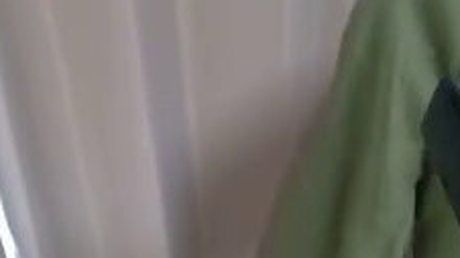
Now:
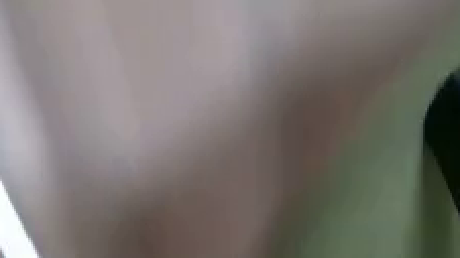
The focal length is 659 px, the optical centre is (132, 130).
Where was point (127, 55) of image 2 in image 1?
out of view
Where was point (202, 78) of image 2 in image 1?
[105, 10]
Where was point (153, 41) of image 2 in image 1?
out of view
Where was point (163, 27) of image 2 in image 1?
out of view
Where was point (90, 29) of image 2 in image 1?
out of view
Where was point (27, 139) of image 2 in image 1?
out of view
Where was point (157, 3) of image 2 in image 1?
out of view
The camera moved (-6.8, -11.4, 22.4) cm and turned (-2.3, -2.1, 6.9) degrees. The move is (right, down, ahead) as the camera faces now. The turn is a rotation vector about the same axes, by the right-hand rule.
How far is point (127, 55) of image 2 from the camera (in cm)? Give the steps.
Match in image 1: out of view, so can't triangulate
Estimated depth: about 43.5 cm
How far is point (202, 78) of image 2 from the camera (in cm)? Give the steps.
Match in image 1: (105, 10)
Lens distortion: small
Corrected for the turn = (105, 10) rotated by (2.3, 2.1, -6.9) degrees = (113, -15)
Parallax in y = -15 - 78 = -93 px
Pixels from centre = -15 - 130 = -145 px
Depth = (focal length * move down - pixels from centre * move ahead) / parallax = (659 * (-11.4) - (-145) * 22.4) / (-93) = (-7512.6 - (-3248)) / (-93) = -4264.6 / (-93) = 45.9 cm
